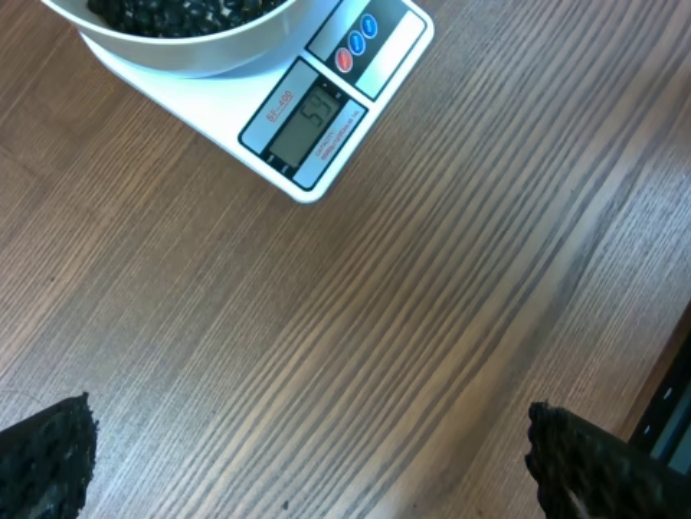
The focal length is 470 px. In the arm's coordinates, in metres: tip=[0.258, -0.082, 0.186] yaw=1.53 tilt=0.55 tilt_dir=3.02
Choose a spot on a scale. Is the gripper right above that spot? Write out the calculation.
Scale: at (287, 110)
Where the gripper would land: (306, 345)
Error right in the picture: about -0.014 m
Error up in the picture: about 0.143 m
Picture right, in the arm's axes = (cos(yaw), sin(yaw)) = (cos(1.53), sin(1.53)) = (0.041, 0.999)
Picture up, in the arm's axes = (-sin(yaw), cos(yaw)) = (-0.999, 0.041)
Move = error right * picture right + error up * picture up = -0.014 * (0.041, 0.999) + 0.143 * (-0.999, 0.041) = (-0.143, -0.008) m
Goal = tip + move = (0.258, -0.082) + (-0.143, -0.008) = (0.115, -0.090) m
Distance to move = sqrt((-0.143)^2 + (-0.008)^2) = 0.143 m
Lined up (within 0.02 m)? 0.143 >= 0.02, so no
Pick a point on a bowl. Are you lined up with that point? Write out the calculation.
Bowl: at (197, 56)
Where the gripper would land: (306, 345)
Error right in the picture: about -0.054 m
Error up in the picture: about 0.139 m
Picture right, in the arm's axes = (cos(yaw), sin(yaw)) = (cos(1.53), sin(1.53)) = (0.041, 0.999)
Picture up, in the arm's axes = (-sin(yaw), cos(yaw)) = (-0.999, 0.041)
Move = error right * picture right + error up * picture up = -0.054 * (0.041, 0.999) + 0.139 * (-0.999, 0.041) = (-0.141, -0.048) m
Goal = tip + move = (0.258, -0.082) + (-0.141, -0.048) = (0.117, -0.130) m
Distance to move = sqrt((-0.141)^2 + (-0.048)^2) = 0.149 m
Lined up (within 0.02 m)? 0.149 >= 0.02, so no
